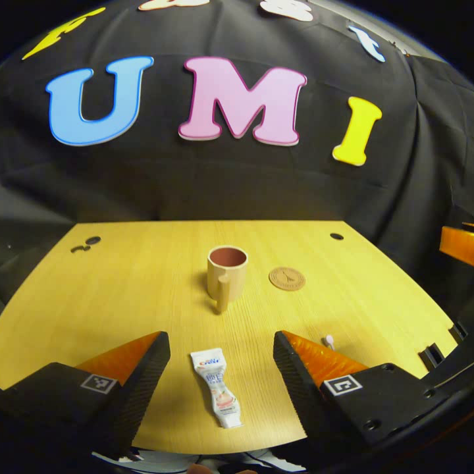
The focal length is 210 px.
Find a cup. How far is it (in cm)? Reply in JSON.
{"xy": [227, 269], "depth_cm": 36.3}
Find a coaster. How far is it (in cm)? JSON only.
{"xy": [286, 278], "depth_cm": 49.2}
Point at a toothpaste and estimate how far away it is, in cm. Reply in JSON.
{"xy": [216, 386], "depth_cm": 22.8}
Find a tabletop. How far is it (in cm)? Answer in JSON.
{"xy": [119, 289], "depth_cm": 42.1}
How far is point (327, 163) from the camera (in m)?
0.625
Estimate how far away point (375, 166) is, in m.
0.635
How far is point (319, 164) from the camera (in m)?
0.626
